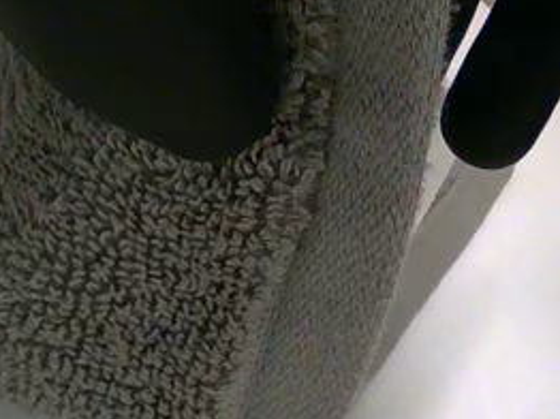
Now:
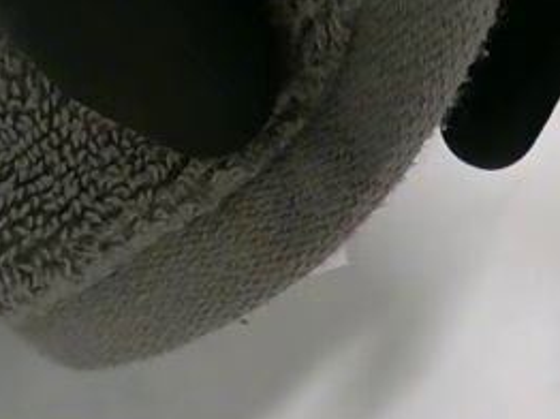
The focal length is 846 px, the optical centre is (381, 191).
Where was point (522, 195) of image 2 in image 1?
out of view
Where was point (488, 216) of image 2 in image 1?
out of view
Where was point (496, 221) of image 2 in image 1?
out of view
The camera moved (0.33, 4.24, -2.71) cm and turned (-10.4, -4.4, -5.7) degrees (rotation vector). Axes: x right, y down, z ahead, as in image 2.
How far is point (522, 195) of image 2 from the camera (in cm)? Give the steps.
Same point in image 1: out of view, so can't triangulate
Depth by eye ~ 28.0 cm
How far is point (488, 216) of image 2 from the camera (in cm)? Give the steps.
Same point in image 1: out of view, so can't triangulate
Depth by eye ~ 26.3 cm
